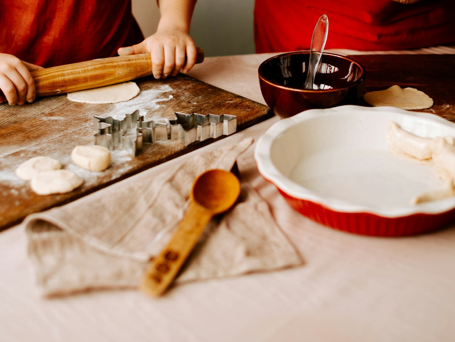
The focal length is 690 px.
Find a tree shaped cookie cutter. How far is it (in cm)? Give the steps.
Location: (159, 129)
Edges: (94, 136), (237, 124)
Apparent size = sqrt((237 - 94)^2 + (136 - 124)^2) = 144 px
Physical size ≈ 18.8 cm
Distance = focal length * physical size / apparent size = 690 * 18.8 / 144 = 90.1 cm
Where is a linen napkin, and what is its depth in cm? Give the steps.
Location: (146, 227)
Edges: (28, 249), (270, 214)
Apparent size = sqrt((270 - 28)^2 + (249 - 214)^2) = 245 px
Physical size ≈ 24.4 cm
Distance = focal length * physical size / apparent size = 690 * 24.4 / 245 = 68.7 cm
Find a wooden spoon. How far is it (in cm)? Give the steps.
Location: (192, 227)
Edges: (147, 294), (228, 172)
Apparent size = sqrt((228 - 147)^2 + (294 - 172)^2) = 146 px
Physical size ≈ 14.6 cm
Distance = focal length * physical size / apparent size = 690 * 14.6 / 146 = 69.0 cm
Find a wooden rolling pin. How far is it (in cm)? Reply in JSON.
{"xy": [69, 78], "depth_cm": 104.6}
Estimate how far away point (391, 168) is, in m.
0.79
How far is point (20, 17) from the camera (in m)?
1.37
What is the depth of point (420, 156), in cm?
78.9
